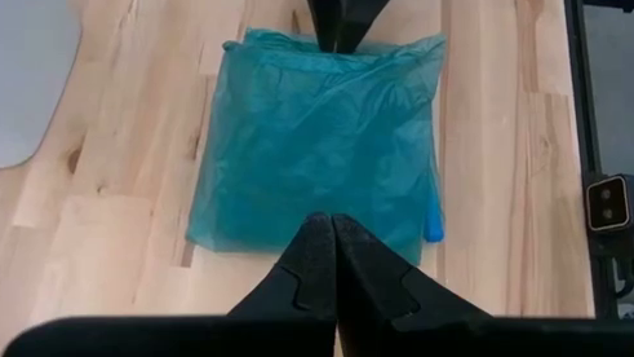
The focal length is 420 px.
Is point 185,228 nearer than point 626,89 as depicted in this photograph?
Yes

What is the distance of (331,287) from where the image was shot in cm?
6.9

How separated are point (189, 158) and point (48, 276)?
0.164 m

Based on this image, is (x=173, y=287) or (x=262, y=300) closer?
(x=262, y=300)

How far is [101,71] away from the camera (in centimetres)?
42.8

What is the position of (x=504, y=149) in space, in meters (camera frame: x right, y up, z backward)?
(0.186, 0.029, -0.425)

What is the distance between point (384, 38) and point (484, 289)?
0.273 meters

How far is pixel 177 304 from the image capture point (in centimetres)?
36.6

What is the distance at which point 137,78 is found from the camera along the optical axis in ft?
1.404

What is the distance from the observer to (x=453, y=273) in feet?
1.269

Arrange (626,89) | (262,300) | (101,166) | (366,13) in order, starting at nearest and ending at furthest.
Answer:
1. (262,300)
2. (366,13)
3. (101,166)
4. (626,89)

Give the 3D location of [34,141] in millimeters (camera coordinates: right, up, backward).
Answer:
(-280, 36, -396)

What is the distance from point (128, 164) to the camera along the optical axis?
1.312 ft

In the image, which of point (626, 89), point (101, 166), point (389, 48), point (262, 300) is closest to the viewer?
point (262, 300)

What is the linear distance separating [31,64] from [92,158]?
101 millimetres

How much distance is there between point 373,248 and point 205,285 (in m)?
0.319

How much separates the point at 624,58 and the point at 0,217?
5.583ft

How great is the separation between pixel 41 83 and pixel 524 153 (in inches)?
18.91

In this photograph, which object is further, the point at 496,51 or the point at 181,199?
the point at 496,51

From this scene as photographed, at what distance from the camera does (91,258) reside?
0.373 metres

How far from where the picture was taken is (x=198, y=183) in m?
0.393

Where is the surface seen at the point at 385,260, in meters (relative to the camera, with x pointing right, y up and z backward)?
(0.013, -0.015, -0.079)

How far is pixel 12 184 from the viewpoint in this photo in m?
0.388
